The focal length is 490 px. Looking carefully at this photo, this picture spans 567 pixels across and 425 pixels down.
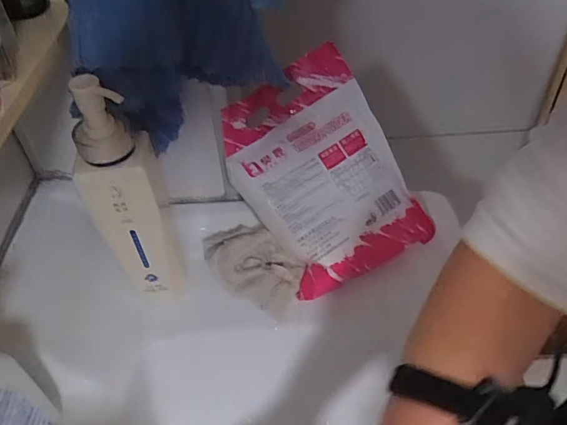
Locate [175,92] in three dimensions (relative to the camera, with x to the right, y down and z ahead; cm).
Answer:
(-9.6, -10.7, 43.6)

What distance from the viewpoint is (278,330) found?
19.72 inches

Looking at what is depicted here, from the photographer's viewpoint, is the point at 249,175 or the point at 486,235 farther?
the point at 249,175

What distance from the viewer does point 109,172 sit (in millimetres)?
384

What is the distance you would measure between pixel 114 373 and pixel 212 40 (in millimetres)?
322

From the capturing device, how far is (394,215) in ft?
1.74

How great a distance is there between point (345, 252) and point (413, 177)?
550mm

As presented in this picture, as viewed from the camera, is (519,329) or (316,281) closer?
(519,329)

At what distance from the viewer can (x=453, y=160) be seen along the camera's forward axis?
99.3 cm

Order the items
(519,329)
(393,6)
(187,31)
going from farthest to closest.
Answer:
(393,6) > (187,31) > (519,329)

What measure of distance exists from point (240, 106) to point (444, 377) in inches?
12.86

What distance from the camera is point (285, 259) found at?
53.2cm

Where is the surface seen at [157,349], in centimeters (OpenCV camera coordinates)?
(-12.4, 13.4, 48.3)

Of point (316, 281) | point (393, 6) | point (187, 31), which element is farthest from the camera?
point (393, 6)

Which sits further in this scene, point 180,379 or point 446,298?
point 180,379

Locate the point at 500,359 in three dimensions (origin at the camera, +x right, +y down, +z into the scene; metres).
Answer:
(0.135, 0.091, 0.306)

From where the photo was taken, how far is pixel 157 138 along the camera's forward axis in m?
0.45

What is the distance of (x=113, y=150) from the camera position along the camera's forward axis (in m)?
0.38

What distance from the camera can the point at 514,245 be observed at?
0.30m

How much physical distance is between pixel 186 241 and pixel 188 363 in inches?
5.44

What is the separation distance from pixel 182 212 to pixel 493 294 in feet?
1.22

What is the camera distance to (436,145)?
97.0 cm

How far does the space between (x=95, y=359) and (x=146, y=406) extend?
6.8 cm
